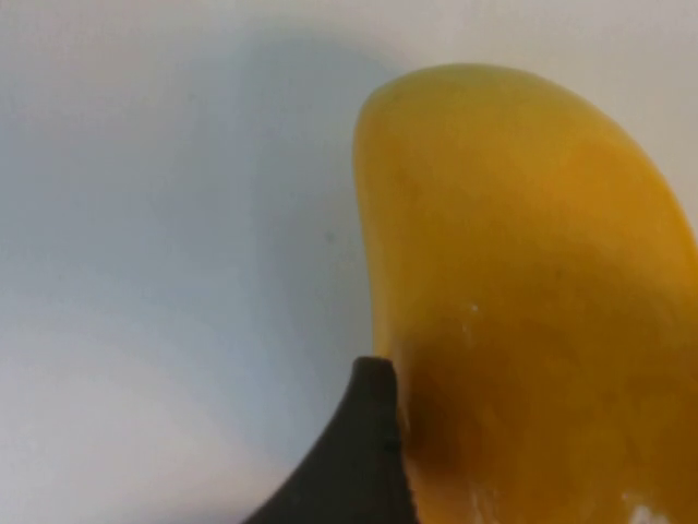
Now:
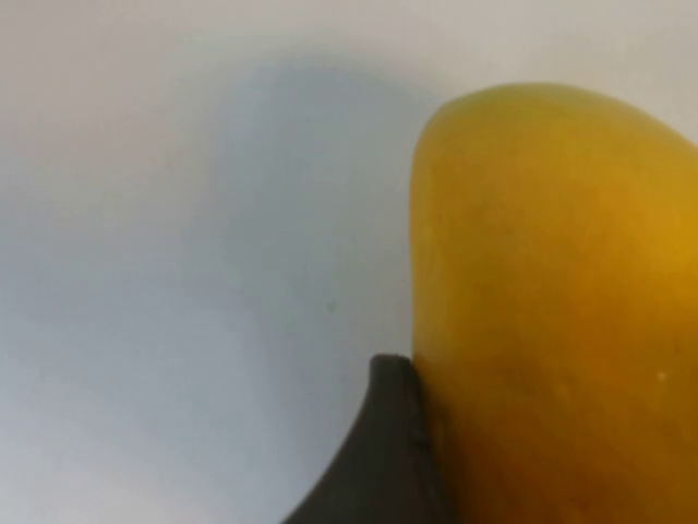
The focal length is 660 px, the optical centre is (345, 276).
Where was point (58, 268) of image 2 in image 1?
[86, 185]
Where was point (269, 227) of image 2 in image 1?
[281, 164]
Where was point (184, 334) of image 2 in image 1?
[197, 254]
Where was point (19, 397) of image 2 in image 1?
[40, 300]
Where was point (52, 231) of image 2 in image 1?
[83, 152]
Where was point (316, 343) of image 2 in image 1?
[315, 271]
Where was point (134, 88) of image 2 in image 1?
[168, 28]
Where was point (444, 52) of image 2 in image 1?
[449, 20]
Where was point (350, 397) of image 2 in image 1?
[341, 322]
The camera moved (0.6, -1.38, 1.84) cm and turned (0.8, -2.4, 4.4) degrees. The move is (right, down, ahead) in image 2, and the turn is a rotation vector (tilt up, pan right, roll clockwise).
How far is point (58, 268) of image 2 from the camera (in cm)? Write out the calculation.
Match in image 1: (86, 185)
Lens distortion: small
Without the rotation = (86, 185) rotated by (-0.8, 2.4, -4.4) degrees = (112, 214)
Disparity in x = 112 - 58 = 54 px
Pixels from centre = 112 - 345 = -233 px
Depth = (focal length * move right - pixels from centre * move ahead) / disparity = (660 * 0.6 - (-233) * 1.84) / 54 = (396 - (-428.72)) / 54 = 824.72 / 54 = 15.3 cm
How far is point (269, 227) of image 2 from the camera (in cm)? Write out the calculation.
Match in image 1: (281, 164)
Lens distortion: small
Without the rotation = (281, 164) rotated by (-0.8, 2.4, -4.4) degrees = (301, 178)
Disparity in y = 178 - 227 = -49 px
Pixels from centre = 178 - 276 = -98 px
Depth = (focal length * move down - pixels from centre * move ahead) / disparity = (660 * (-1.38) - (-98) * 1.84) / (-49) = (-910.8 - (-180.32)) / (-49) = -730.48 / (-49) = 14.9 cm
